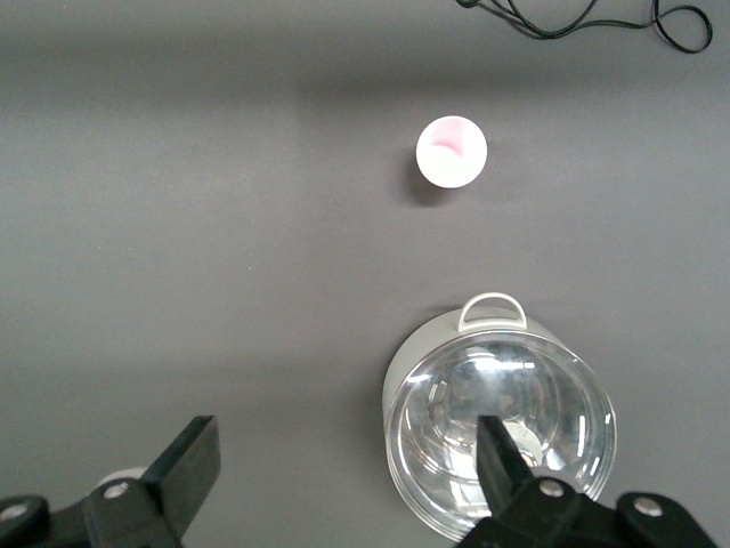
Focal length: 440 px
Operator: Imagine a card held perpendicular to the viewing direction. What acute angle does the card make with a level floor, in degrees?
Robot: 6 deg
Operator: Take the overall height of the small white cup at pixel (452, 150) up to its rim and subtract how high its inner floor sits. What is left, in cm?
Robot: 7.5 cm
